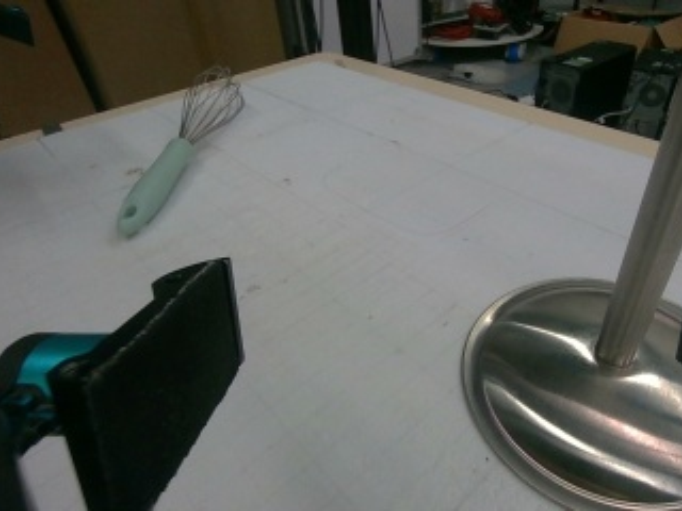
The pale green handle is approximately 0.03 m in width.
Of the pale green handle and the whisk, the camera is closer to the pale green handle.
